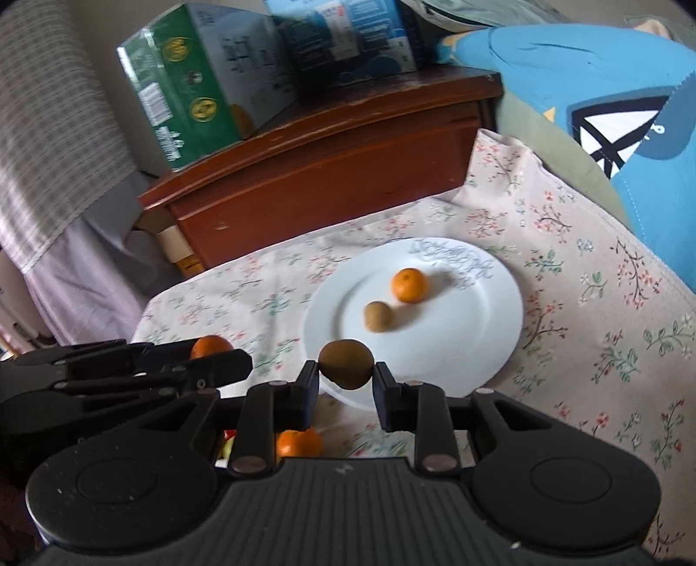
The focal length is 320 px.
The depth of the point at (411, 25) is 396mm.
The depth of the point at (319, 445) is 217mm.
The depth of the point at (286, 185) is 393mm.
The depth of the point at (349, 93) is 394mm.
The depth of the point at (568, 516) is 34mm.
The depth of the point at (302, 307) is 359mm.
